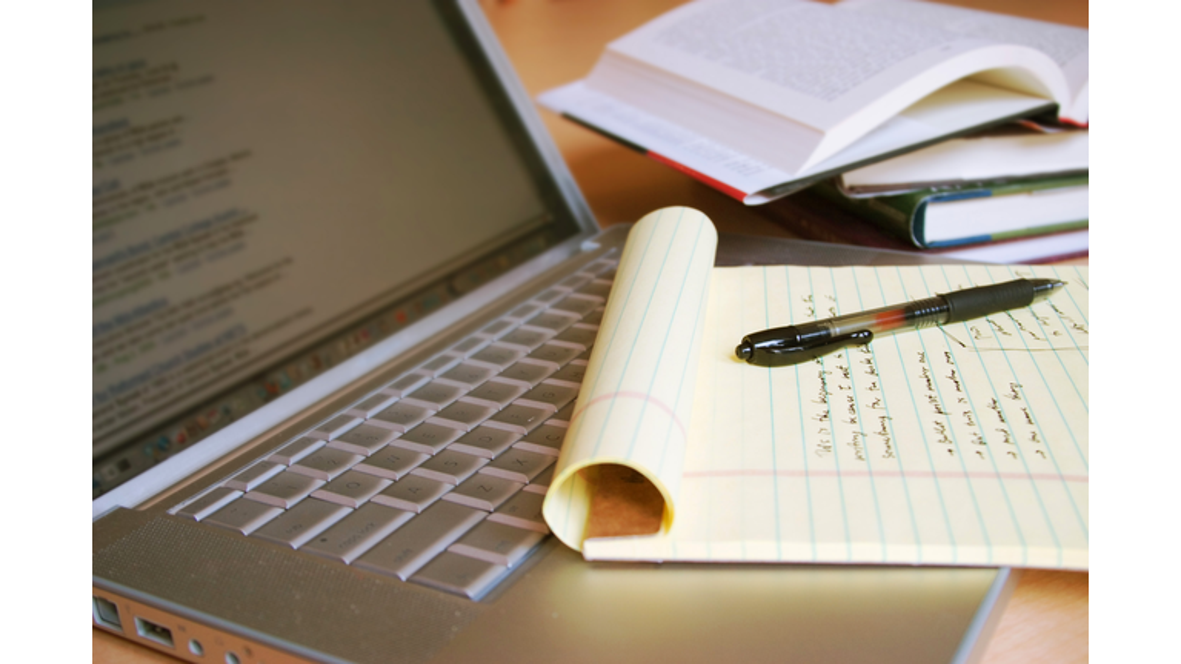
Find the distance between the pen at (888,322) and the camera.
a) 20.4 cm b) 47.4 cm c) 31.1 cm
b

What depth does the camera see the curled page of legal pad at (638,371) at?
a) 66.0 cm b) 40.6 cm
b

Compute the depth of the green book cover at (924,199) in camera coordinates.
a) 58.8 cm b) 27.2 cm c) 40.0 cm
a

